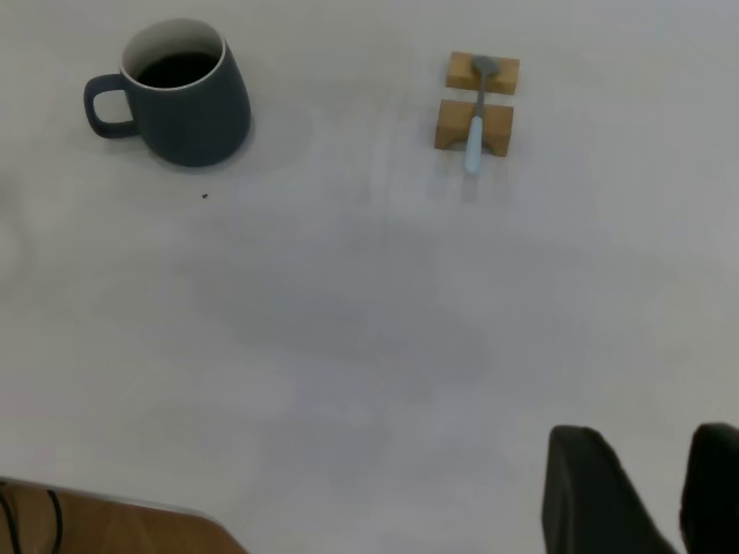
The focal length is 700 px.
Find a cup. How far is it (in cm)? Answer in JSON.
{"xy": [176, 106], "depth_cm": 51.4}
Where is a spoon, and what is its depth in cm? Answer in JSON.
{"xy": [486, 66], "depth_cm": 62.1}
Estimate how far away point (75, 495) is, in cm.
44.9
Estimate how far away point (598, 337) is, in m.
0.502
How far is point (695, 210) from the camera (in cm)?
55.6
